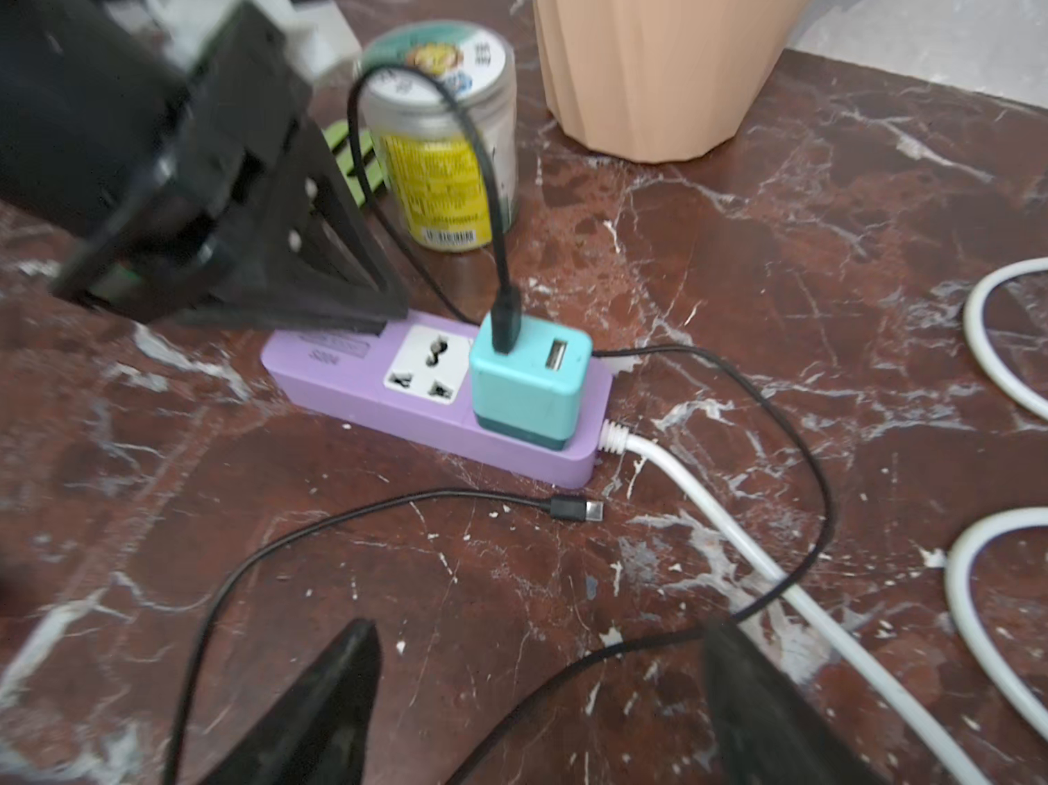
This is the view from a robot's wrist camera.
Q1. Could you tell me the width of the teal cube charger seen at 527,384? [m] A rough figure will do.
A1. around 0.04 metres

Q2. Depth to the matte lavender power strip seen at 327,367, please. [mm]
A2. around 212 millimetres

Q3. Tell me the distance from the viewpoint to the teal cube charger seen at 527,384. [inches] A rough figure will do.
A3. around 6 inches

